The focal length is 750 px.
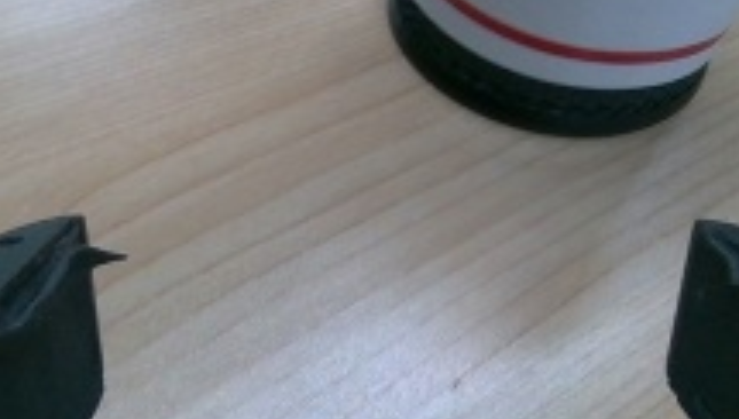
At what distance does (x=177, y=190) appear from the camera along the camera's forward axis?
15.8cm

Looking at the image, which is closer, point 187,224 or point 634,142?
point 187,224

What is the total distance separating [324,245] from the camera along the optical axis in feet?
0.504

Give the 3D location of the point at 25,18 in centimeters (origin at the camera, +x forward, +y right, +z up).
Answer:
(18.6, -8.6, 4.7)

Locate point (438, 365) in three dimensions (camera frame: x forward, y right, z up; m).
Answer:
(0.139, 0.013, -0.030)

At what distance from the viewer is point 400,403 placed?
13.4cm

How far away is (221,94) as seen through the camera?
6.95 inches

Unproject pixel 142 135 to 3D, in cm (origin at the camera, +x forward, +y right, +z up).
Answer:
(16.7, -5.1, 1.6)

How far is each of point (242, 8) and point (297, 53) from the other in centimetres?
2.2

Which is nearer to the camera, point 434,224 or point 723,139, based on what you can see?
point 434,224

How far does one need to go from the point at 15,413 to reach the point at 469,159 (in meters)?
0.118

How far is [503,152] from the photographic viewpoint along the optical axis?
174mm

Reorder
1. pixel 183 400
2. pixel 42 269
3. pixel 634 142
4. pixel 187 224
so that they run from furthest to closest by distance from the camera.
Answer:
pixel 634 142 → pixel 187 224 → pixel 183 400 → pixel 42 269

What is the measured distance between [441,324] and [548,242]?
0.105 feet

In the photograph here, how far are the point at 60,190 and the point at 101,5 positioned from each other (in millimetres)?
60

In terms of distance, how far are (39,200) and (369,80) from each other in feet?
0.265

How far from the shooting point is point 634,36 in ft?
0.523

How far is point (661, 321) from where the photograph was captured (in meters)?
0.150

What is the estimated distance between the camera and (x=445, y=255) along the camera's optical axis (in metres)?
0.155

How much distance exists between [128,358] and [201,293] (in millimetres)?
19

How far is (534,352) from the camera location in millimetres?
143

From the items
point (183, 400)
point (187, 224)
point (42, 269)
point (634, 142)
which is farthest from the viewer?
point (634, 142)
